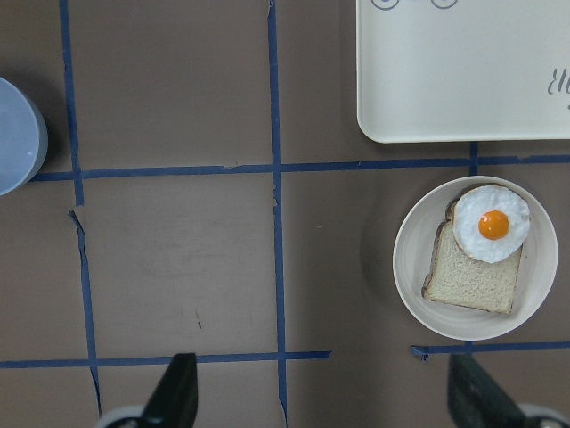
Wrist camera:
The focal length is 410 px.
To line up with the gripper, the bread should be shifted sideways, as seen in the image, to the left.
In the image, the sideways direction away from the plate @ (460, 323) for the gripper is left.
